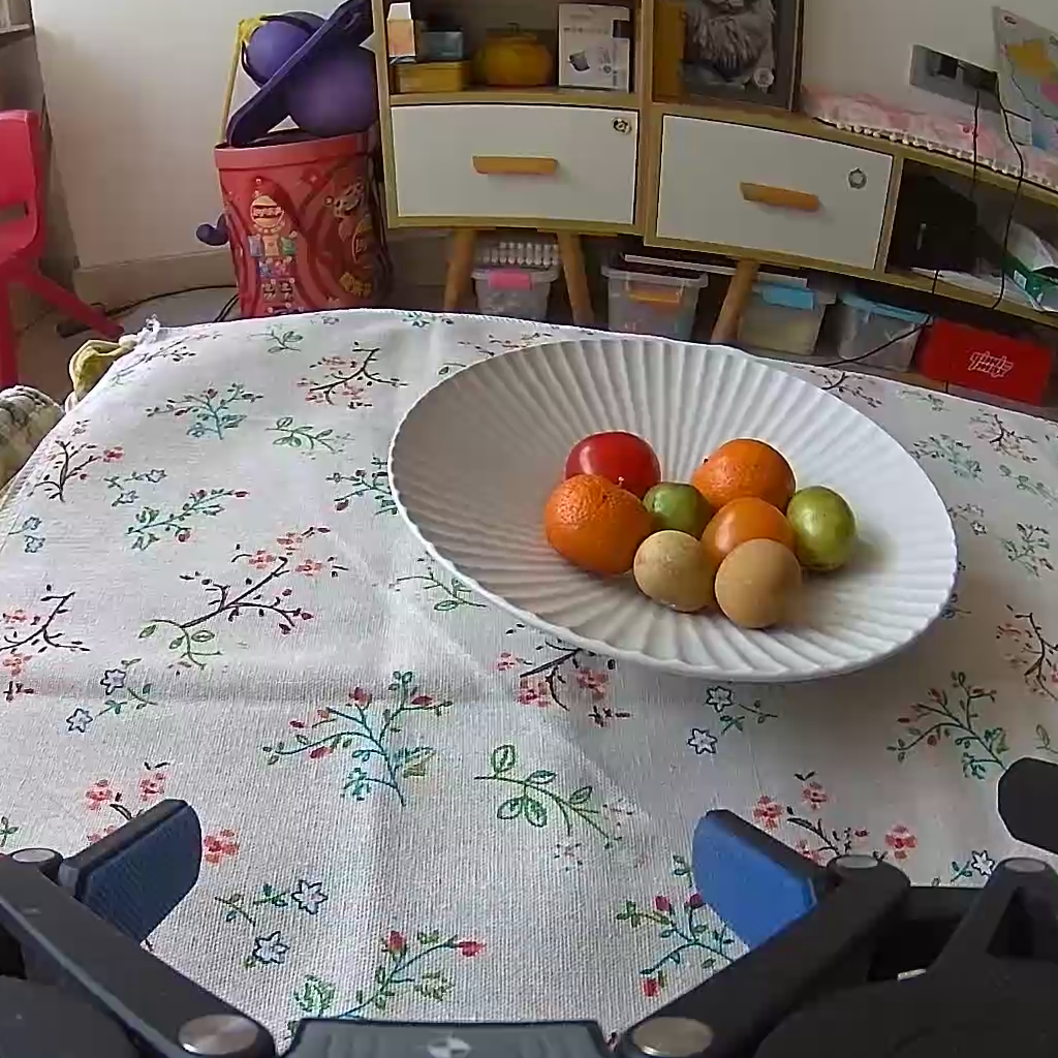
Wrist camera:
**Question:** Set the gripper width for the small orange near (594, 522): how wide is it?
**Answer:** ~3.3 centimetres

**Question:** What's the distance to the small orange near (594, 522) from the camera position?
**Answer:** ~24.2 centimetres

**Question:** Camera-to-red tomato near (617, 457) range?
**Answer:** ~27.7 centimetres

